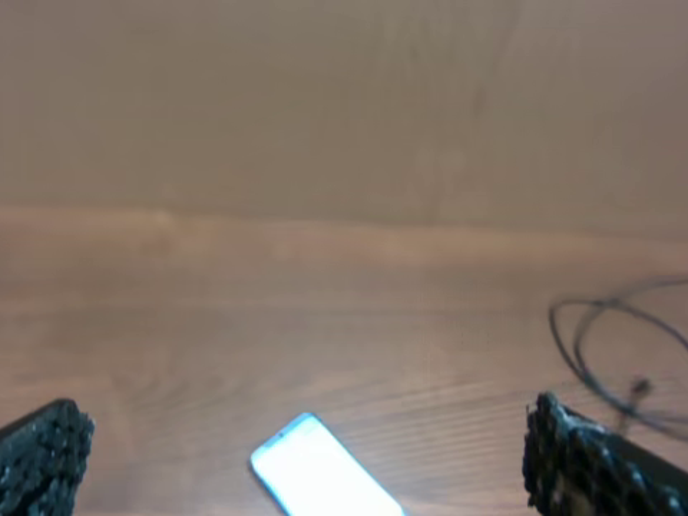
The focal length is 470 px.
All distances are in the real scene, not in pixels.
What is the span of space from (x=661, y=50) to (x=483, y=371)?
428 mm

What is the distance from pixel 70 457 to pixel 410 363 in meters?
0.453

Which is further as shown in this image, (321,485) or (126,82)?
(126,82)

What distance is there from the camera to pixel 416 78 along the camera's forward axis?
1.776ft

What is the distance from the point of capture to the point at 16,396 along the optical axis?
1.313 ft

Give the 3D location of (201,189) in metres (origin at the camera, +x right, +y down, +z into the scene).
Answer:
(-0.188, -0.089, 0.601)

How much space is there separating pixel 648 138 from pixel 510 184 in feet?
0.607

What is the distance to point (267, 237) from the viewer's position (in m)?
0.612

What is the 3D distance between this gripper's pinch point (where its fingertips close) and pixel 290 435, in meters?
0.354

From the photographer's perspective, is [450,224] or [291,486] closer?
[291,486]

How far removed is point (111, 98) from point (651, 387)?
69.9 cm

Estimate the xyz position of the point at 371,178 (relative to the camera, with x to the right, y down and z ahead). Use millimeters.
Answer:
(36, -106, 629)

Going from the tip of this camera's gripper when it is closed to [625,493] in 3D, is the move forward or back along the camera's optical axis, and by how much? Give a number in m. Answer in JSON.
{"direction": "back", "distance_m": 0.026}

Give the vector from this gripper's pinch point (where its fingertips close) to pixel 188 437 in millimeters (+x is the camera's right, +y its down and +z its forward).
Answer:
(-132, 128, 314)

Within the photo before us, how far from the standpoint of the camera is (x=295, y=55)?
1.643 ft

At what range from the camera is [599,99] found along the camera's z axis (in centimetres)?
59.7

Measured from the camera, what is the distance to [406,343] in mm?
534

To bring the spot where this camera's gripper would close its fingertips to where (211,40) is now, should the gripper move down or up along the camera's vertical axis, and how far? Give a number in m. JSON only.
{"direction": "up", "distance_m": 0.261}

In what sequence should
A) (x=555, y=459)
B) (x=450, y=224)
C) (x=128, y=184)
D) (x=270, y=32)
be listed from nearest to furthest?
(x=555, y=459), (x=270, y=32), (x=128, y=184), (x=450, y=224)

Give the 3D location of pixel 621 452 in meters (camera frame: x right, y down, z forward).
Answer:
(0.041, 0.029, 0.072)

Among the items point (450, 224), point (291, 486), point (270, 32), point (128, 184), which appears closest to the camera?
point (291, 486)

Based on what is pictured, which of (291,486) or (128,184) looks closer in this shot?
(291,486)

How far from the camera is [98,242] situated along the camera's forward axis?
1.791 feet

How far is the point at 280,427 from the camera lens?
433mm

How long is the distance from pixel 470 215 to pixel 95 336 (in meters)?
0.523

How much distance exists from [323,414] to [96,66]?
43.1 centimetres

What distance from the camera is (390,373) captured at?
0.501 metres
